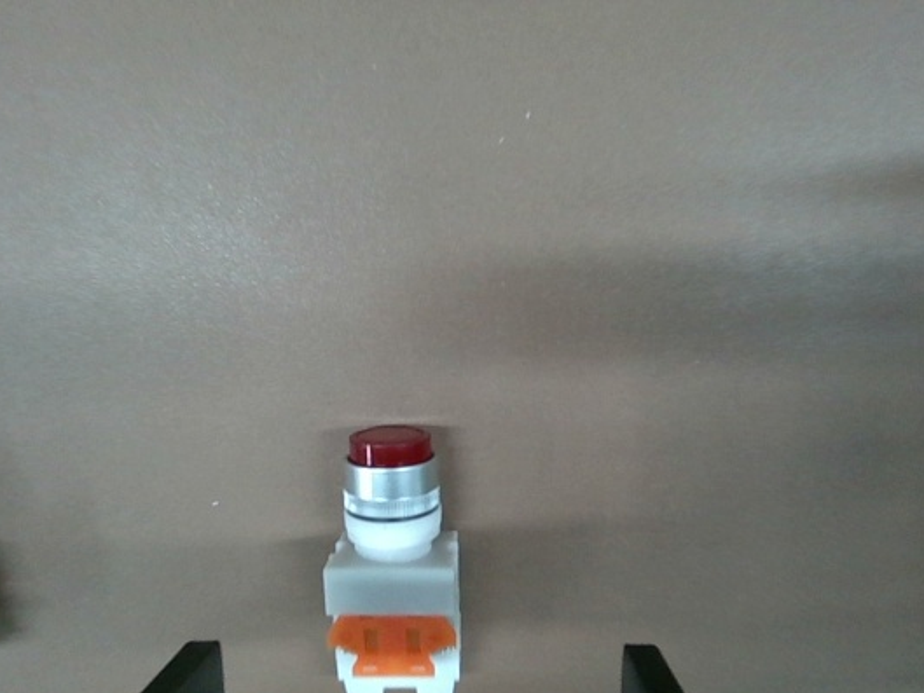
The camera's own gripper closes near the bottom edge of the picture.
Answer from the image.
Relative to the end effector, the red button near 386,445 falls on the left.
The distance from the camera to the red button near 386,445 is one hundred eighty-four millimetres.
